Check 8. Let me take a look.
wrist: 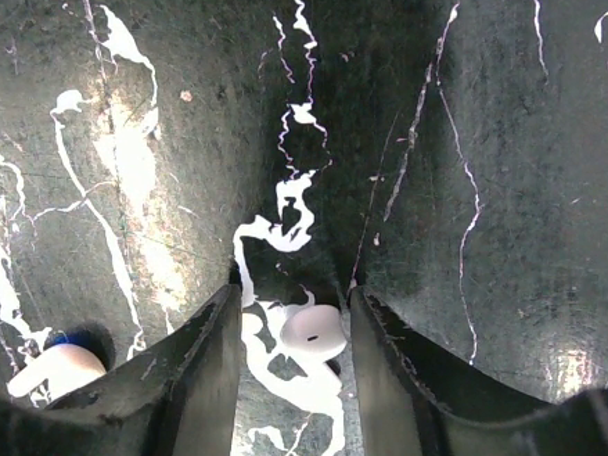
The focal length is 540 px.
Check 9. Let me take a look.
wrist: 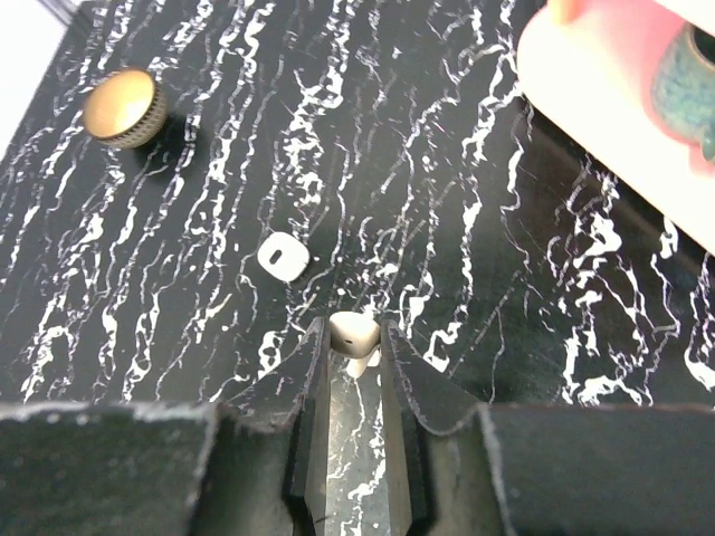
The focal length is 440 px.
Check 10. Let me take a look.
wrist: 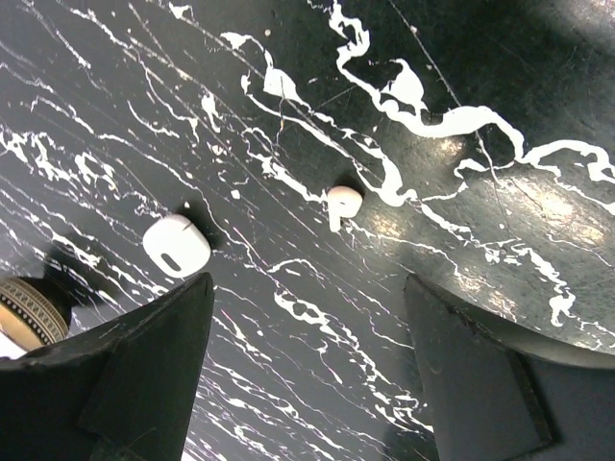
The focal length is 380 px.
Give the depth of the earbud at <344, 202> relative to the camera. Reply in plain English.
The camera's distance to the earbud at <344, 202> comes out to 19.2 centimetres.
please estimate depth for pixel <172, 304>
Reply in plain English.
In this image, the depth of pixel <172, 304> is roughly 11.1 centimetres.
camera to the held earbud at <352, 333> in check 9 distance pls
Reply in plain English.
The distance between the lens and the held earbud at <352, 333> in check 9 is 14.2 centimetres.
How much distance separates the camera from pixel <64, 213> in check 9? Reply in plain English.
From the lens, pixel <64, 213> in check 9 is about 59.7 centimetres away.
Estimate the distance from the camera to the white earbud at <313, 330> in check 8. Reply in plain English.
Looking through the camera, the white earbud at <313, 330> in check 8 is about 14.4 centimetres away.
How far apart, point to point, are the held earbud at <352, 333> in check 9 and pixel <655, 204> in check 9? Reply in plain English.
In the real scene, the held earbud at <352, 333> in check 9 and pixel <655, 204> in check 9 are separated by 37.3 centimetres, point to point.
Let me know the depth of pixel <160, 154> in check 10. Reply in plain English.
Pixel <160, 154> in check 10 lies at roughly 24.8 centimetres from the camera.
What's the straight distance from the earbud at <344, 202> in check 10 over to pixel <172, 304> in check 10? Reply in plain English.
The vector from the earbud at <344, 202> in check 10 to pixel <172, 304> in check 10 has a length of 10.6 centimetres.
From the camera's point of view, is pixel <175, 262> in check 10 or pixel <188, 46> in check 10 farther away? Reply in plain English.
Of pixel <188, 46> in check 10 and pixel <175, 262> in check 10, the one farther from the camera is pixel <175, 262> in check 10.
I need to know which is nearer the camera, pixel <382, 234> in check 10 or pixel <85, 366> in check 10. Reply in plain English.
Between pixel <85, 366> in check 10 and pixel <382, 234> in check 10, the nearer to the camera turns out to be pixel <85, 366> in check 10.
